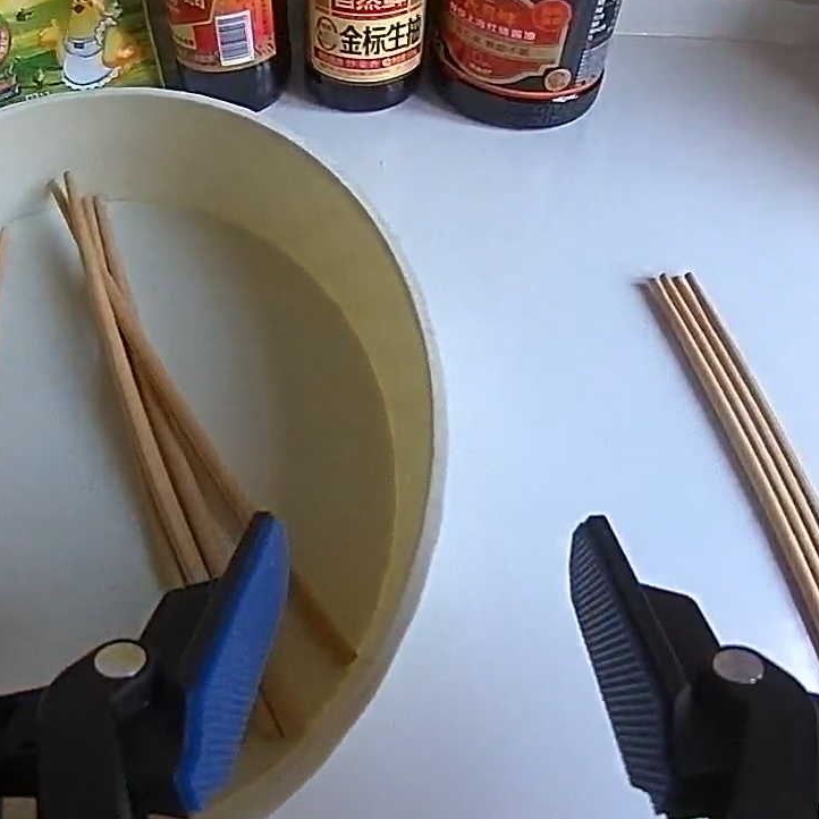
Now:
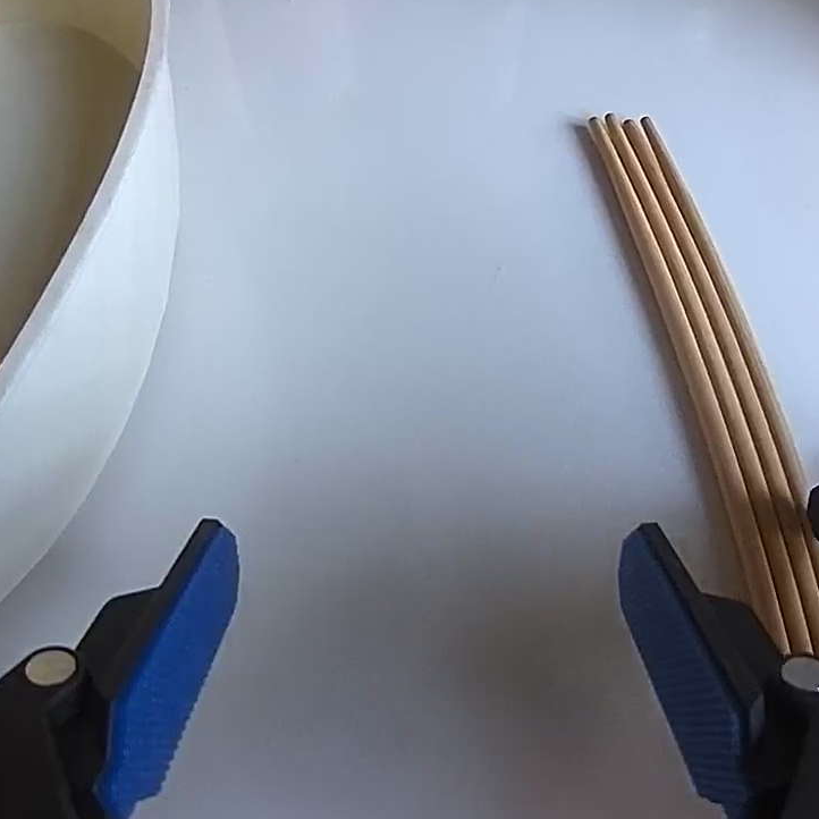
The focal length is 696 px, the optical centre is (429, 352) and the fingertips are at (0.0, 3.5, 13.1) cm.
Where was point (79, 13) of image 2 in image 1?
[218, 200]
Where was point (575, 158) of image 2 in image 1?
[643, 313]
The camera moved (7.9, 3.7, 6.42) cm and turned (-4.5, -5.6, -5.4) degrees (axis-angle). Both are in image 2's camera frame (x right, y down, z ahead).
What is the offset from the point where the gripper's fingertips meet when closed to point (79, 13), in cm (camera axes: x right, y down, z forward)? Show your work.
In image 1: (218, 200)
Lens distortion: too large to triangulate
Estimated depth ≈ 21.7 cm
Right of the camera ≈ -13.3 cm
Down from the camera ≈ -12.9 cm
Offset = (right, down, depth) - fingertips = (-13.3, -12.9, 21.7) - (0.0, 3.5, 13.1) = (-13.3, -16.4, 8.6) cm
If I closed now, would that point be between the fingertips? no
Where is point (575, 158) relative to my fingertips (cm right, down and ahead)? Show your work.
In image 1: (643, 313)
Lens distortion: small
Corrected for the turn = (643, 313) rotated by (4.5, 5.6, 5.4) degrees = (727, 280)
Parallax in x = 727 - 575 = 152 px
Pixels from centre = 727 - 429 = 298 px
Depth = (focal length * move right - pixels from centre * move ahead) / parallax = (696 * 7.9 - 298 * 6.42) / 152 = (5498.4 - 1913.16) / 152 = 3585.24 / 152 = 23.6 cm
Right of the camera ≈ 5.2 cm
Down from the camera ≈ -6.9 cm
Offset = (right, down, depth) - fingertips = (5.2, -6.9, 23.6) - (0.0, 3.5, 13.1) = (5.2, -10.4, 10.5) cm
If I closed now, would that point be between the fingertips? no
